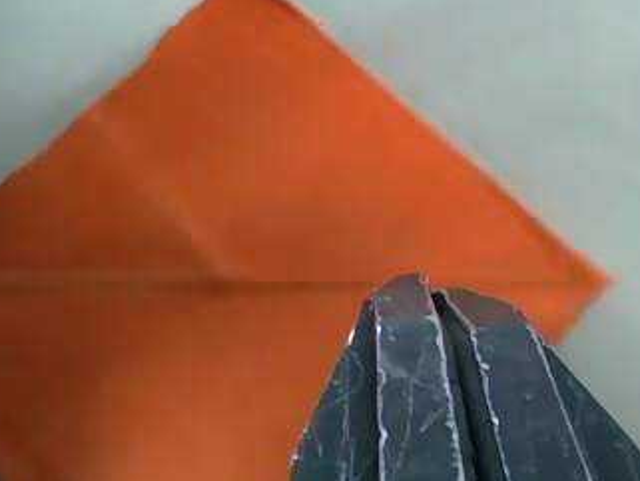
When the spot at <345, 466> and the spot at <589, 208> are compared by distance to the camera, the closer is the spot at <345, 466>.
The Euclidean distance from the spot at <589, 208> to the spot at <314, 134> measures 0.046 meters.
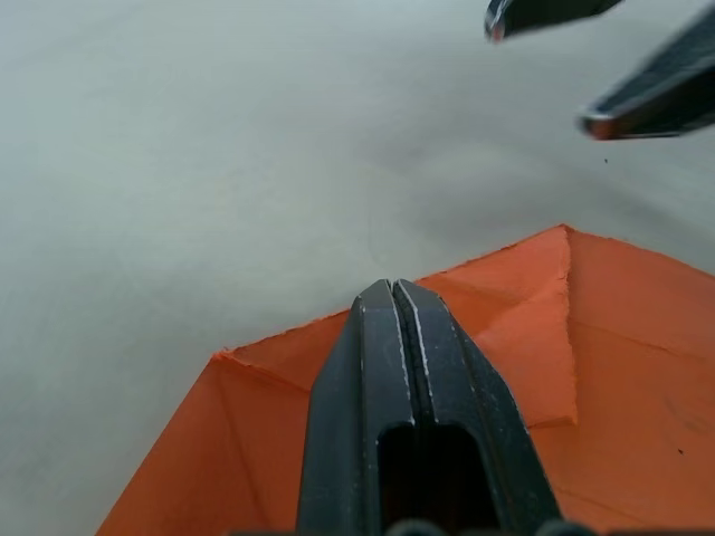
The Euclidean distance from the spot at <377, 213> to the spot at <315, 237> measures 0.021 meters.
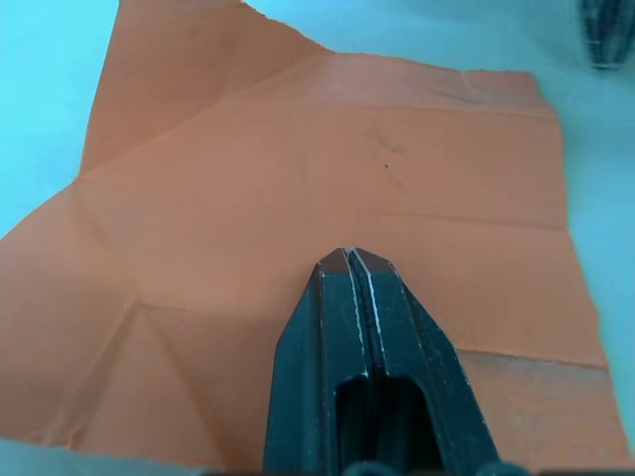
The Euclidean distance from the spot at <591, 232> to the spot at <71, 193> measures 0.154 meters.
